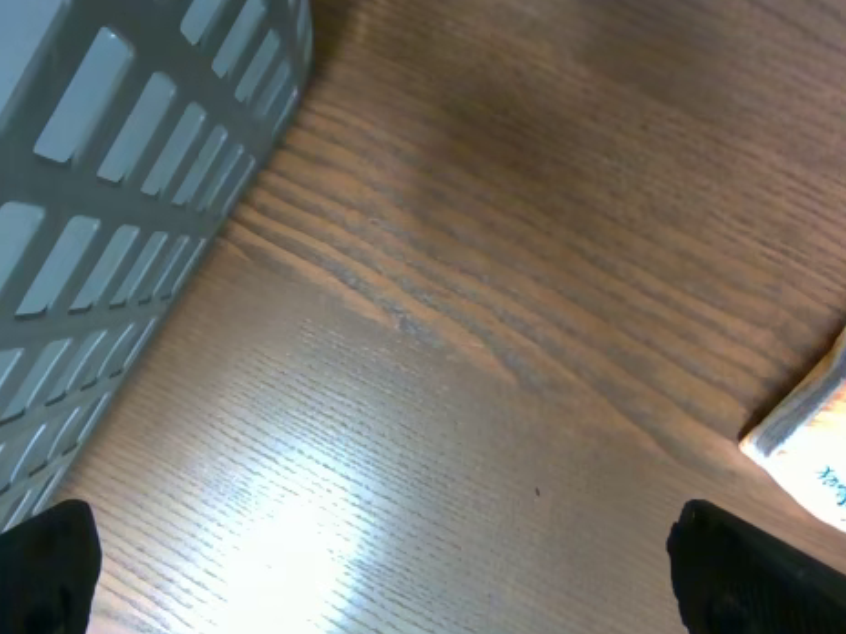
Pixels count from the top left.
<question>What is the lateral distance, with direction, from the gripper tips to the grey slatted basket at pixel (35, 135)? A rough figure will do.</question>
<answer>Best guess: 3 in left.</answer>
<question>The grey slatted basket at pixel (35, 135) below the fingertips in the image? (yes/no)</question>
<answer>No.</answer>
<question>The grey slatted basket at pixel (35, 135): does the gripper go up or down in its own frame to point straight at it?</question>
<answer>Go up.</answer>
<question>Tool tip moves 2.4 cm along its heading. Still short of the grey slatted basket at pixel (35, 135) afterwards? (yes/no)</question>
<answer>Yes</answer>
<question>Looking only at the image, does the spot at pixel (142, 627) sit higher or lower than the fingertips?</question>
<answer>In the image, the spot at pixel (142, 627) appears lower than the fingertips.</answer>
